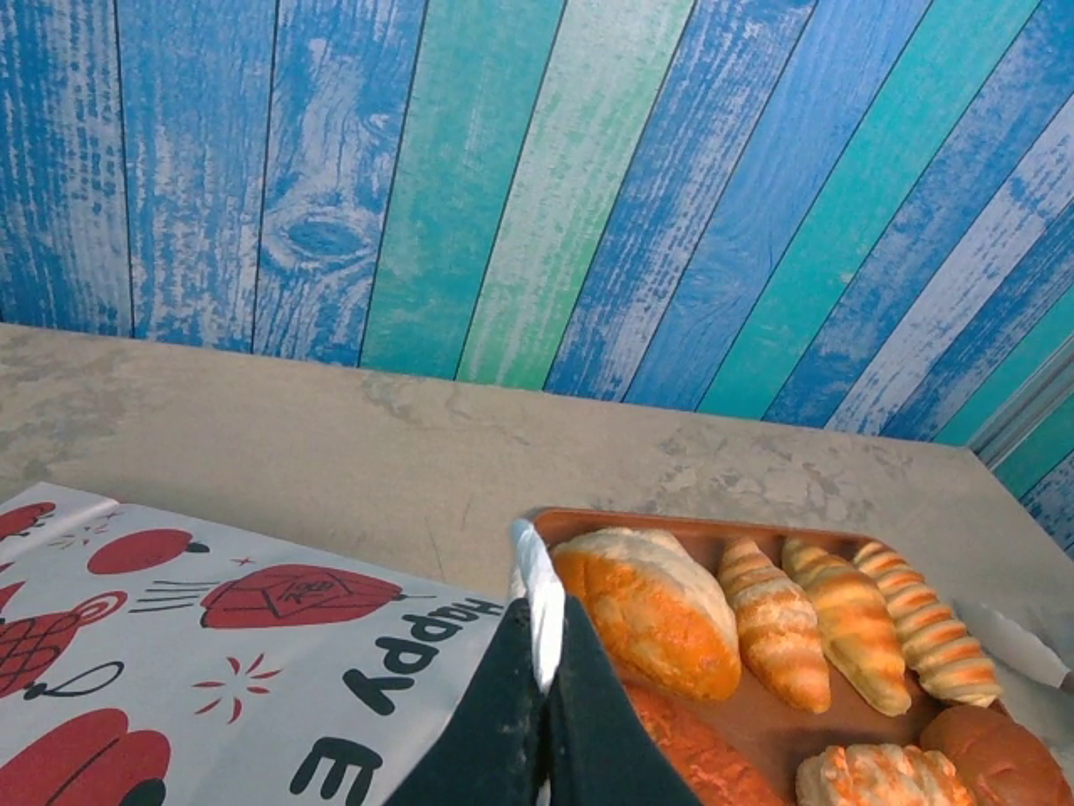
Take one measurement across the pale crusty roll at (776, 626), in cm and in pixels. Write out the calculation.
Physical size ≈ 13.0 cm
Edge pixels: (749, 540), (803, 709)
Size in pixels = √((803 − 749)² + (709 − 540)²) = 177 px
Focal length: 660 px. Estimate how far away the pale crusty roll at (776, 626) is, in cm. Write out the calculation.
Depth = focal length × physical size ÷ size in pixels = 660 × 13.0 ÷ 177 = 48.5 cm
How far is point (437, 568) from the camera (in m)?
0.464
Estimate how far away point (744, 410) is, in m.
0.772
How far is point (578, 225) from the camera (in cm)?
58.2
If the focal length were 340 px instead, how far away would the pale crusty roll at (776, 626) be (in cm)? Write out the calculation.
Depth = focal length × physical size ÷ size in pixels = 340 × 13.0 ÷ 177 = 25.0 cm
